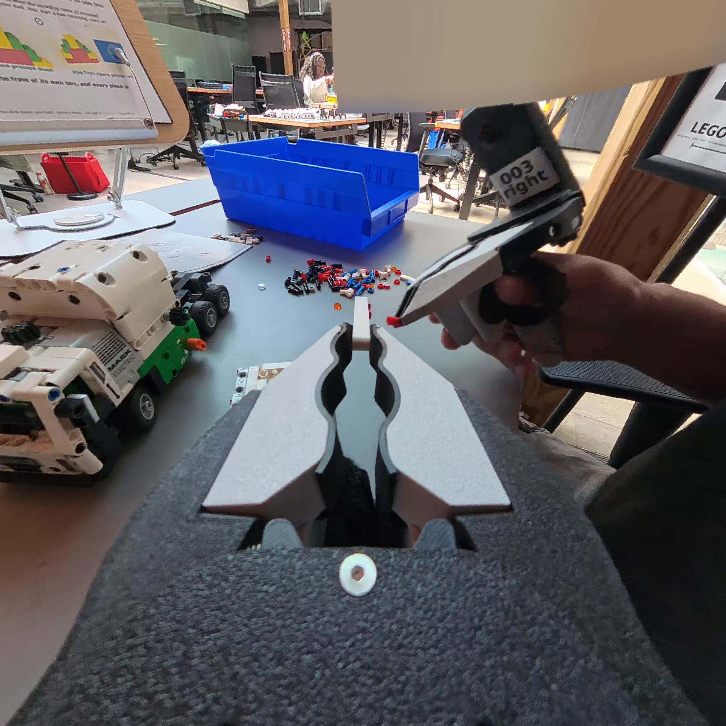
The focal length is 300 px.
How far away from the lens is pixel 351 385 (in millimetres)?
249

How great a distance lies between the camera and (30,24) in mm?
340

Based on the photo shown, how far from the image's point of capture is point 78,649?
45 mm

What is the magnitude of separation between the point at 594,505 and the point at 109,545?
0.387 meters

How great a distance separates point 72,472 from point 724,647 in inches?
13.06

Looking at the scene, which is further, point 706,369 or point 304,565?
point 706,369

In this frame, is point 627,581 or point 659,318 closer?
point 627,581

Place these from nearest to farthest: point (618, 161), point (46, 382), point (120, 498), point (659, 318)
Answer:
point (46, 382), point (120, 498), point (659, 318), point (618, 161)

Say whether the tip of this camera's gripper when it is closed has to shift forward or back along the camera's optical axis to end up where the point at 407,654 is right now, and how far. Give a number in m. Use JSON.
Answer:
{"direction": "back", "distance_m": 0.111}

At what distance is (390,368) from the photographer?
0.106m

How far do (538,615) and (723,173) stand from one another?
25.21 inches

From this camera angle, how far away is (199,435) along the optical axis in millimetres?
208

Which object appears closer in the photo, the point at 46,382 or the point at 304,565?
the point at 304,565

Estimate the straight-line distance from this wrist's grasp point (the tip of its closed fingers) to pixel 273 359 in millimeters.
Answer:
141

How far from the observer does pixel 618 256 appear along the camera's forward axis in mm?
635

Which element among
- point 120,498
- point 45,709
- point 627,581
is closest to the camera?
point 45,709

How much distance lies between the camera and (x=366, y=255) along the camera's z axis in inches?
17.43

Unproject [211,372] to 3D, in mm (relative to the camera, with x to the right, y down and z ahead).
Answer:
(-126, 8, 252)

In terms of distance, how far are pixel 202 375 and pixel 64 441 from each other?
4.21 inches

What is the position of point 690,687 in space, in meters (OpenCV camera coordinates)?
(0.151, 0.150, 0.140)

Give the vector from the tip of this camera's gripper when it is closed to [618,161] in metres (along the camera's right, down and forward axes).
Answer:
(0.469, -0.355, 0.406)

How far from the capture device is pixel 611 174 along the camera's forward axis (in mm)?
575

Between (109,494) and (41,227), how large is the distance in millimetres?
502

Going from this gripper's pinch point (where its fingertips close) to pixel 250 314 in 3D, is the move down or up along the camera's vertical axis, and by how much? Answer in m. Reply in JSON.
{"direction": "up", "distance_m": 0.036}

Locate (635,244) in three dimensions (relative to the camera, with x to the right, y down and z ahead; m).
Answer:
(0.547, -0.238, 0.612)

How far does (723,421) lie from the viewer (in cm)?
20.6

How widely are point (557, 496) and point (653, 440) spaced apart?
0.462 m
